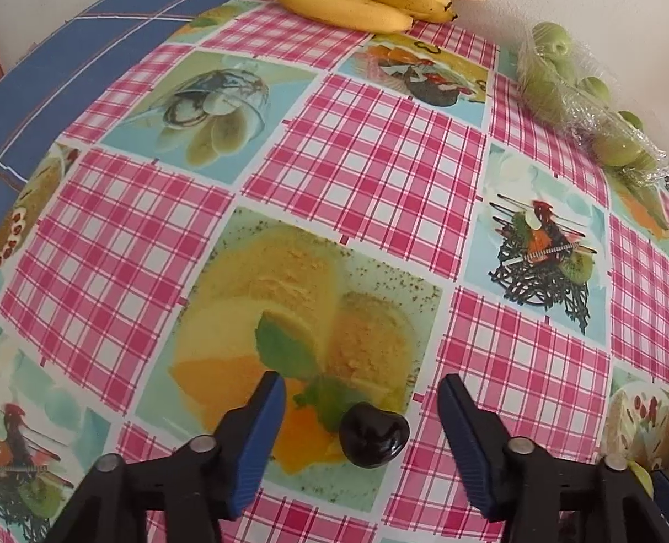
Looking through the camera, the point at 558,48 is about 21.7cm away.
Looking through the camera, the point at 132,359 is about 13.3cm away.
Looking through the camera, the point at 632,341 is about 16.7cm away.
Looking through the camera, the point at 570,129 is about 22.0cm away.
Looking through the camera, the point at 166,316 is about 14.3cm away.
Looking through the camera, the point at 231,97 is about 20.1cm away.
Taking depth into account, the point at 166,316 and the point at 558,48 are 37.9cm apart.
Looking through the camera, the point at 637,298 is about 18.1cm away.
